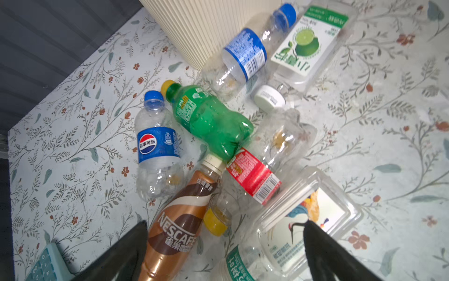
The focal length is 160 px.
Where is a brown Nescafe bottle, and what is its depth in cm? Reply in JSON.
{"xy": [177, 231], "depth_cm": 17.7}
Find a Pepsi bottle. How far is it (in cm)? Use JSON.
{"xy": [157, 145], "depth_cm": 21.2}
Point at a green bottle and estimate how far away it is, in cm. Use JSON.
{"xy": [208, 119], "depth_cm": 19.7}
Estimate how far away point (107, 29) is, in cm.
41.8
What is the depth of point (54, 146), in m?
0.36
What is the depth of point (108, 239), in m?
0.26
